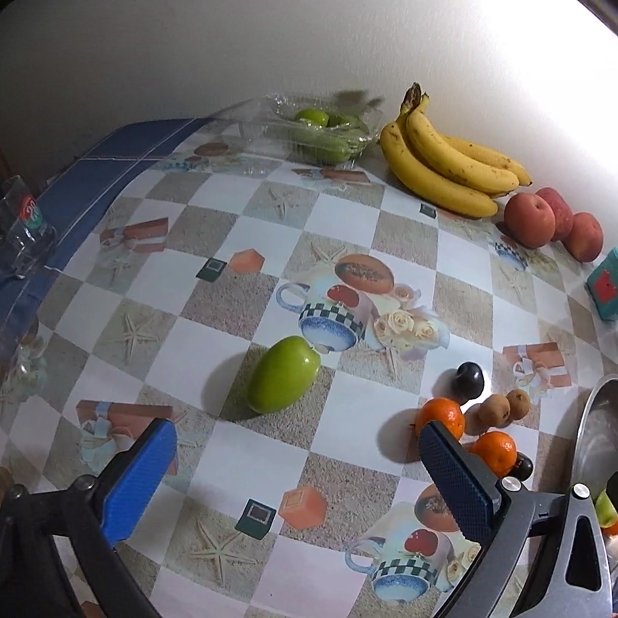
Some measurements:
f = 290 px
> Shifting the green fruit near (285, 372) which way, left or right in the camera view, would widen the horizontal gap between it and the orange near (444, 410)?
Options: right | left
left
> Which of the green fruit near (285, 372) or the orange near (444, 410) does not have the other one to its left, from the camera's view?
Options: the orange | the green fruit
the green fruit
